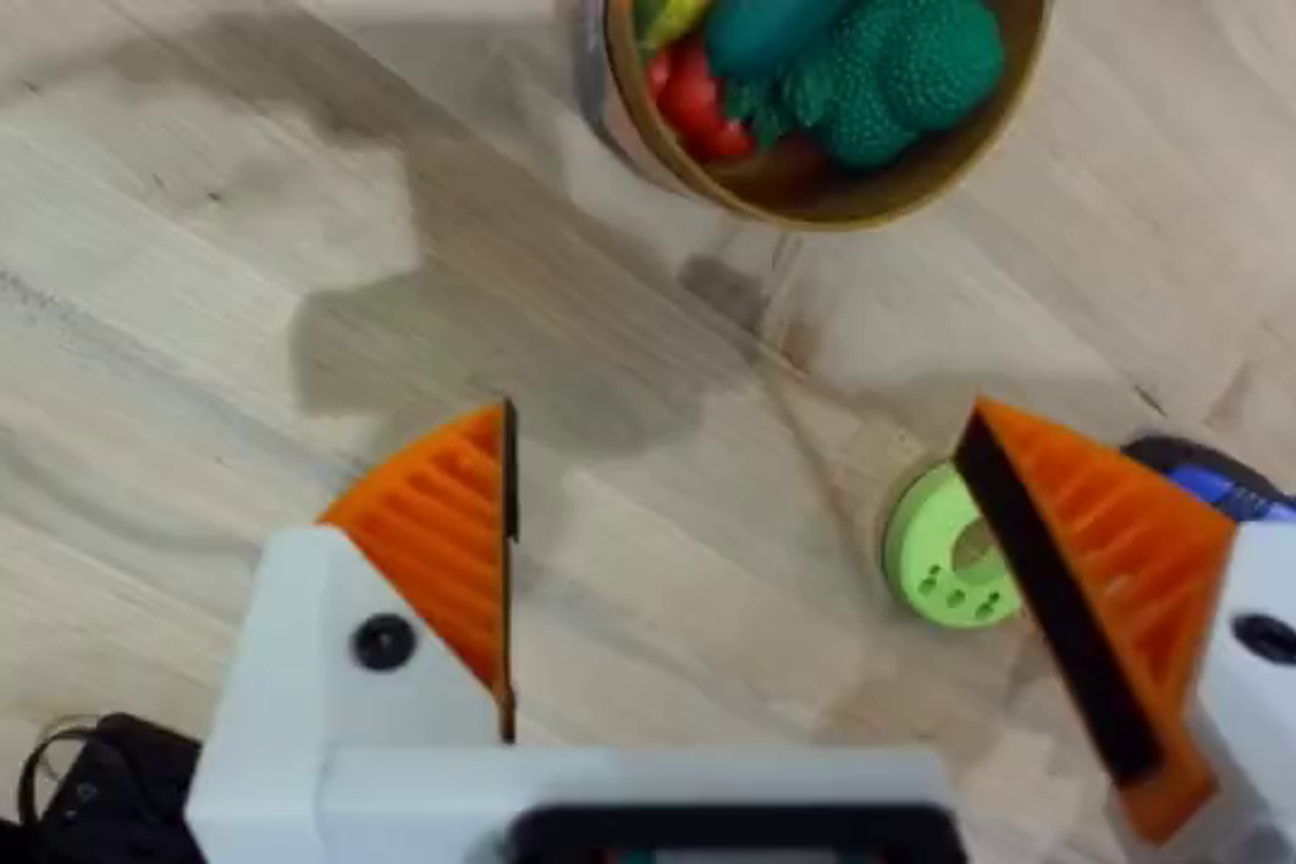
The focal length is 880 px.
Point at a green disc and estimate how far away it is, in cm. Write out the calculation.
Position in the image: (944, 568)
Opposite edges: (908, 493), (974, 625)
Span in pixels = sqrt((974 - 908)**2 + (625 - 493)**2) = 148 px
Actual span ~ 7.4 cm
Depth = focal length * actual span / span in pixels = 880 * 7.4 / 148 = 44.0 cm
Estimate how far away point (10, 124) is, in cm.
30.7
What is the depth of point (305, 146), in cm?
32.9
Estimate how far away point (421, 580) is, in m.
0.124
